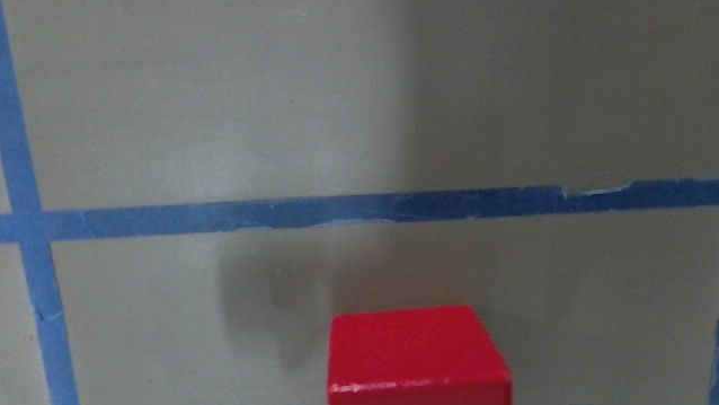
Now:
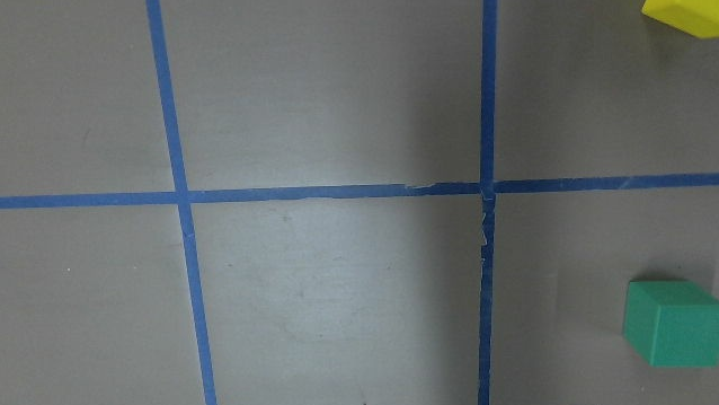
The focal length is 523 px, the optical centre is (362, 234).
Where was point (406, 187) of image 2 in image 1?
[562, 194]
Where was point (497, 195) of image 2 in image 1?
out of view
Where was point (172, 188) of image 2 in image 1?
[6, 207]
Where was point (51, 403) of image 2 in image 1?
out of view
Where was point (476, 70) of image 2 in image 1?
out of view
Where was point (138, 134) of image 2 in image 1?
out of view
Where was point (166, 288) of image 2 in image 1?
out of view
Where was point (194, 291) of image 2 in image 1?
out of view
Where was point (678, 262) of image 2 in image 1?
out of view
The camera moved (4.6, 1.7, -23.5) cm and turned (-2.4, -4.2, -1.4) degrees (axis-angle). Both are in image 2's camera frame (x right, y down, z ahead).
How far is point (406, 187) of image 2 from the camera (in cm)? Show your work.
Same point in image 1: (562, 194)
Lens distortion: small
Corrected for the turn = (562, 194) rotated by (2.4, 4.2, 1.4) degrees = (609, 176)
Disparity in x = 609 - 406 = 203 px
Pixels from centre = 609 - 362 = 247 px
Depth = (focal length * move right - pixels from centre * move ahead) / disparity = (523 * 4.6 - 247 * (-23.5)) / 203 = (2405.8 - (-5804.5)) / 203 = 8210.3 / 203 = 40.4 cm
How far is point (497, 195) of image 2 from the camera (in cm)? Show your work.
Same point in image 1: out of view, so can't triangulate
Depth by eye ≈ 40.1 cm
